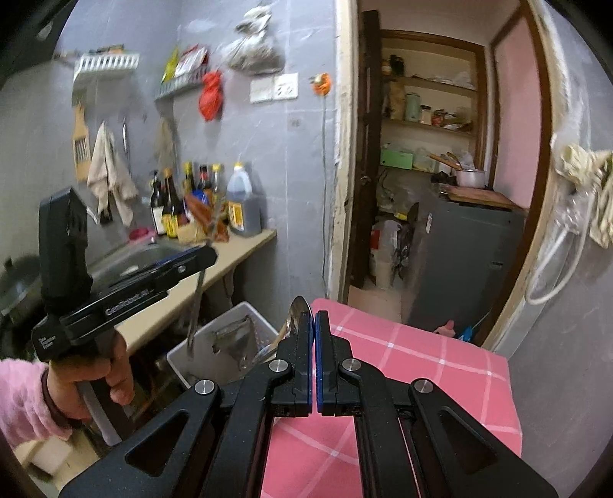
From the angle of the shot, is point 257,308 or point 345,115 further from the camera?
point 257,308

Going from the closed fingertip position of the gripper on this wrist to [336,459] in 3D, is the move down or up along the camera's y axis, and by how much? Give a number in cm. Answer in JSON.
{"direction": "down", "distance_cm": 23.2}

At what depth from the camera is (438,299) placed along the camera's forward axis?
1103 mm

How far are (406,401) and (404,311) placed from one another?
1481 mm

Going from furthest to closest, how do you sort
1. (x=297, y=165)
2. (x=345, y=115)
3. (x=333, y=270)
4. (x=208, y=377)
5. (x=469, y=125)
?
(x=469, y=125) → (x=333, y=270) → (x=297, y=165) → (x=345, y=115) → (x=208, y=377)

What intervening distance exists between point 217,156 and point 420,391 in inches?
37.24

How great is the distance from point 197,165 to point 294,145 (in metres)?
0.457

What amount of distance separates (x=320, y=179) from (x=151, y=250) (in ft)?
2.174

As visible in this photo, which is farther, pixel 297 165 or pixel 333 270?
pixel 333 270

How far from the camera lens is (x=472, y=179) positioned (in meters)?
1.034

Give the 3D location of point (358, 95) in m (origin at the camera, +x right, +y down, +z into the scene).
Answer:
(0.155, -0.503, 0.588)

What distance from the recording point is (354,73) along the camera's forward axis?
0.532 metres

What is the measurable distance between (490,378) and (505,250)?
0.891 m

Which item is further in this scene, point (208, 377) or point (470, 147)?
point (470, 147)

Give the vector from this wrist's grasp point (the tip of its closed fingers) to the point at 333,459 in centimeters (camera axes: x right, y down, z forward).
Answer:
(3.4, 23.2, 9.9)

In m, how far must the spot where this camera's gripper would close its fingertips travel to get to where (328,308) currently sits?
0.374

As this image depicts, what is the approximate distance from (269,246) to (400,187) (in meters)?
1.388

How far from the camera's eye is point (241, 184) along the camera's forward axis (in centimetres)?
73.2

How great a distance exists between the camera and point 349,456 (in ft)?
0.758

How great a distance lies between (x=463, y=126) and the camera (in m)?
1.344

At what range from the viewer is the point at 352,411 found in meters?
0.066

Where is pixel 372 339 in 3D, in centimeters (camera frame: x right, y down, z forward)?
(11.7, 14.8, 40.1)

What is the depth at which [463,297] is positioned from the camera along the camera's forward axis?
104.2cm

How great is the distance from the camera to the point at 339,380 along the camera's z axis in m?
0.076

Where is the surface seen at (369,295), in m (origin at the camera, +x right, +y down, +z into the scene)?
(0.460, 0.281, 1.721)

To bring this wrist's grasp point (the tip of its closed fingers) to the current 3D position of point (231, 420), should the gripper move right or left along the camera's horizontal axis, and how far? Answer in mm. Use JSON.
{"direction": "left", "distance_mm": 22}

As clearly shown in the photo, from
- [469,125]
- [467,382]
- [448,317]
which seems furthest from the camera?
[469,125]
